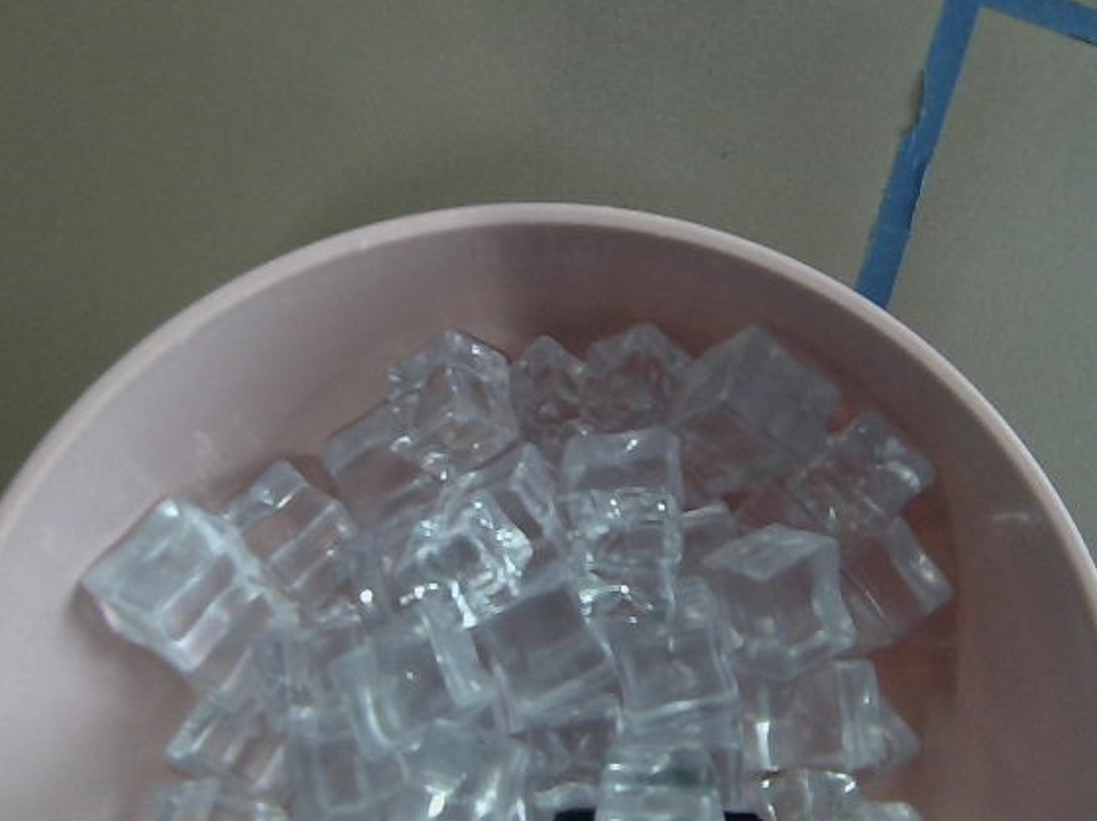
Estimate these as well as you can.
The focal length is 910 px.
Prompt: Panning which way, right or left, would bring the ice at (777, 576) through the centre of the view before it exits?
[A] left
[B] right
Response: [B]

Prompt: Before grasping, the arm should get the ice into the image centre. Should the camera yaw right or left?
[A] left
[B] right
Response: [B]

